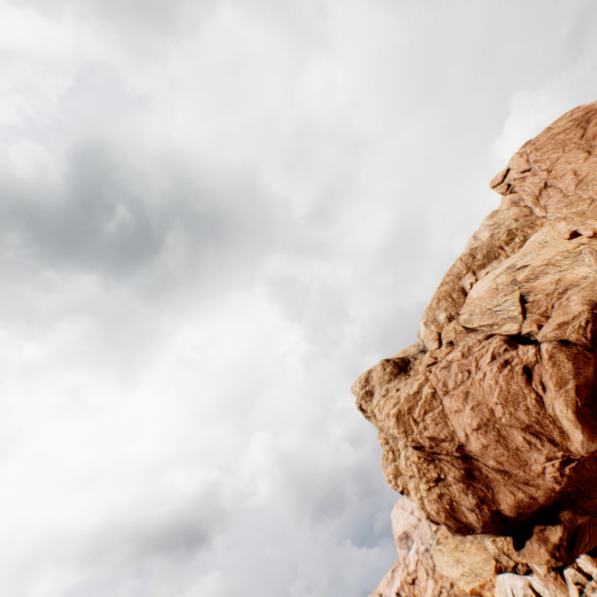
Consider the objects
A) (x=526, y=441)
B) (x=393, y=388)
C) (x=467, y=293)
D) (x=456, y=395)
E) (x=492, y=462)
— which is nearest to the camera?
(x=526, y=441)

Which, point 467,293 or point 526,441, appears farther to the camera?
point 467,293

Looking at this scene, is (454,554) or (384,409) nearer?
(384,409)

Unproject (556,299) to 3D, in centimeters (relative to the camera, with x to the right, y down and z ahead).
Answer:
(2089, 11, 2417)

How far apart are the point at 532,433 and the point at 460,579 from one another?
2723 inches

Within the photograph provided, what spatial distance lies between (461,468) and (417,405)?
559 cm

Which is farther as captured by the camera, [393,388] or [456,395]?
[393,388]

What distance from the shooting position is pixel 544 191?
2825 centimetres

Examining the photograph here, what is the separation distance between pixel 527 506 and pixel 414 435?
843cm

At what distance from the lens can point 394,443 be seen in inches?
1238

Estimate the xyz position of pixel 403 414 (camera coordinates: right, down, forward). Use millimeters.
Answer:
(9712, 10748, 27625)

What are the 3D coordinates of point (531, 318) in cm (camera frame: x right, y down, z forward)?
(1904, 164, 2442)

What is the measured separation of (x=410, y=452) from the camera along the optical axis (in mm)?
27312

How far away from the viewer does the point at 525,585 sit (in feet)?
164

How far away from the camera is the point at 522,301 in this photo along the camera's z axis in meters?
26.7

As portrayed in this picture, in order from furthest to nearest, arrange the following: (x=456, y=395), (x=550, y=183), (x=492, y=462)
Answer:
1. (x=550, y=183)
2. (x=456, y=395)
3. (x=492, y=462)

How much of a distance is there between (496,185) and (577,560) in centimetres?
5507

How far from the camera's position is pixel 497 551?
2234 inches

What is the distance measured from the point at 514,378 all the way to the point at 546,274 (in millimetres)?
10484

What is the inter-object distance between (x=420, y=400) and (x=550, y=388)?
32.4 ft

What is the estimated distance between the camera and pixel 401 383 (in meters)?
37.9

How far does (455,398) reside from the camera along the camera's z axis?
81.0ft

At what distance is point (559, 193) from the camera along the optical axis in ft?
87.7
